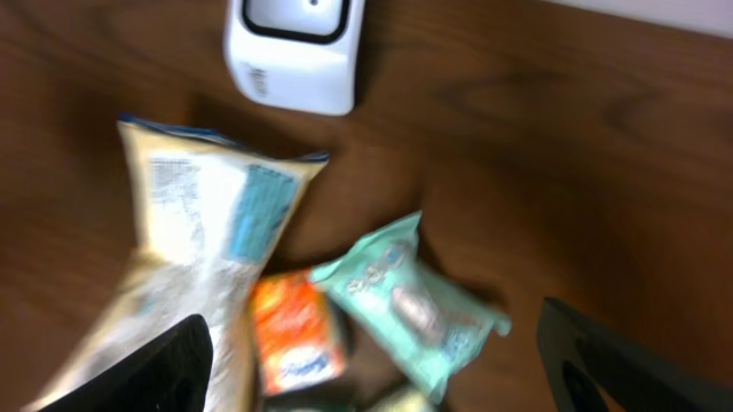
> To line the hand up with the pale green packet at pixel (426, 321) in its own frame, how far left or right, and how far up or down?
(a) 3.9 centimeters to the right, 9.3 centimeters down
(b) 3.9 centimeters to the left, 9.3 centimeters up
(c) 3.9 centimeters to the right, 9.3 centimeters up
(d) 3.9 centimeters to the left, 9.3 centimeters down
a
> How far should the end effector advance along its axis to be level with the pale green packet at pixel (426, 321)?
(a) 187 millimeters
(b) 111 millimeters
b
